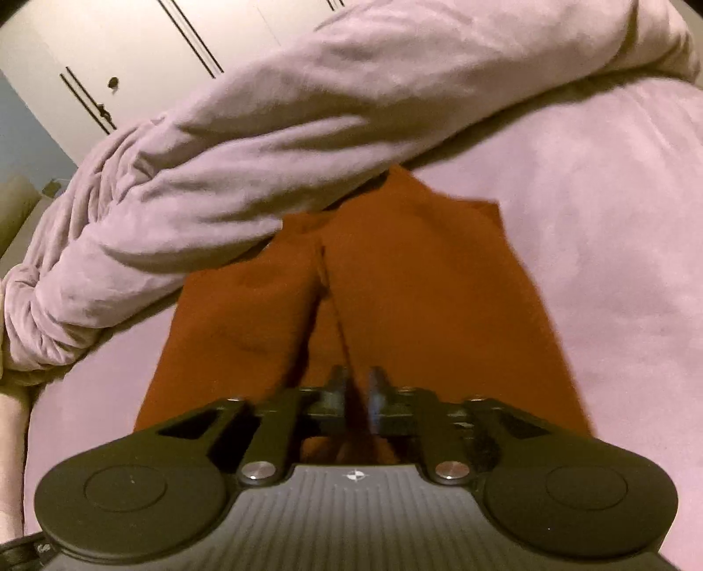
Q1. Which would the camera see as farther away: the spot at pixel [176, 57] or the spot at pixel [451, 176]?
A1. spot at pixel [176, 57]

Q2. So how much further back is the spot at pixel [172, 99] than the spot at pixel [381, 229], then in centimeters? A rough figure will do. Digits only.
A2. 135

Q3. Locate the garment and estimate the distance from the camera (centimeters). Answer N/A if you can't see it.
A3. [418, 286], 17 centimeters

